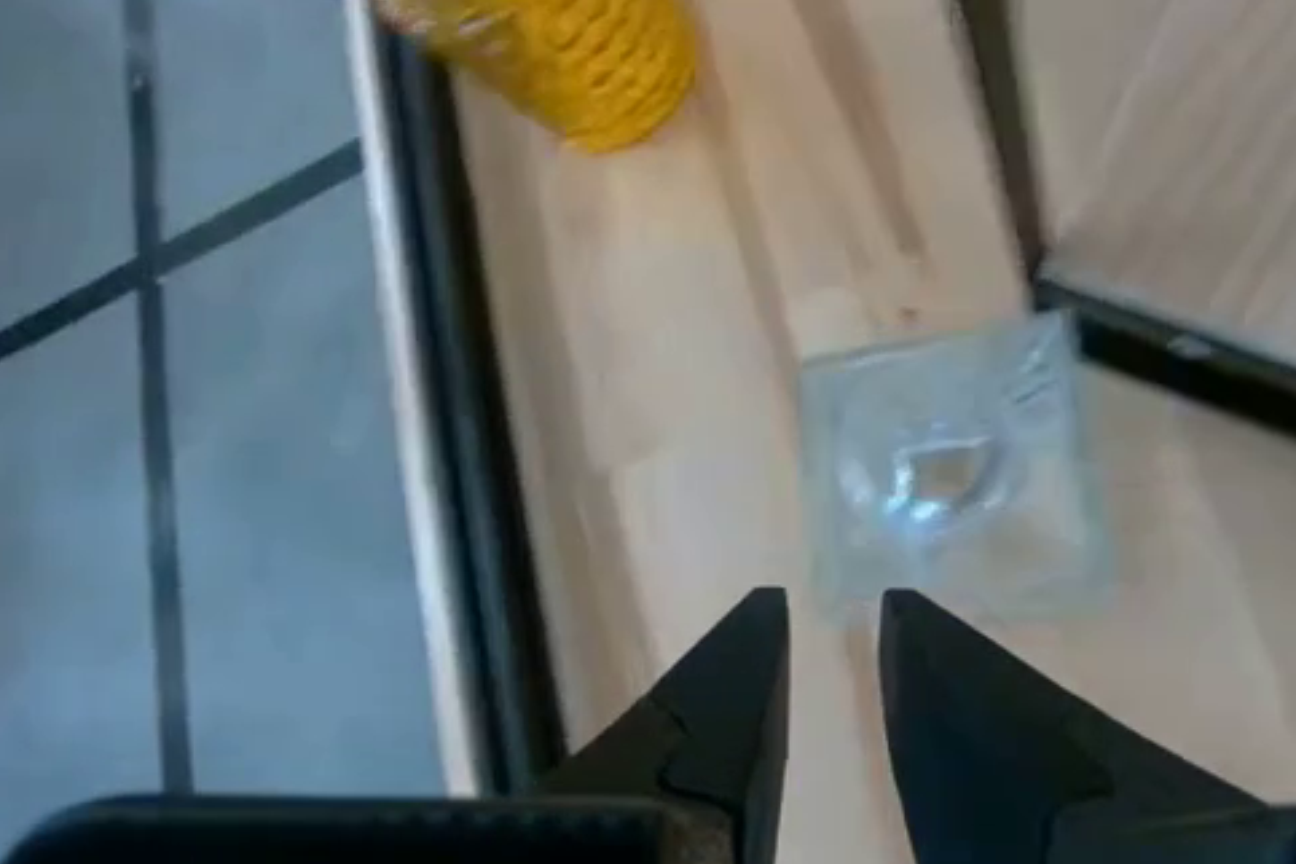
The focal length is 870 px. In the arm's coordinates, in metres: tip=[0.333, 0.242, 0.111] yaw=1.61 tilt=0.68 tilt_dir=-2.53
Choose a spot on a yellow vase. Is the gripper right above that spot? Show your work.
Yellow vase: at (583, 49)
Where the gripper would land: (1002, 644)
Offset right in the picture ≈ -0.095 m
Offset up in the picture ≈ 0.163 m
Picture right, in the arm's axes = (cos(yaw), sin(yaw)) = (cos(1.61), sin(1.61)) = (-0.039, 0.999)
Picture up, in the arm's axes = (-sin(yaw), cos(yaw)) = (-0.999, -0.039)
Move = offset right * picture right + offset up * picture up = -0.095 * (-0.039, 0.999) + 0.163 * (-0.999, -0.039) = (-0.159, -0.101) m
New position = tip + move = (0.333, 0.242) + (-0.159, -0.101) = (0.174, 0.141) m
Distance to move = sqrt((-0.159)^2 + (-0.101)^2) = 0.188 m
Lined up (within 0.02 m)? 0.188 >= 0.02, so no
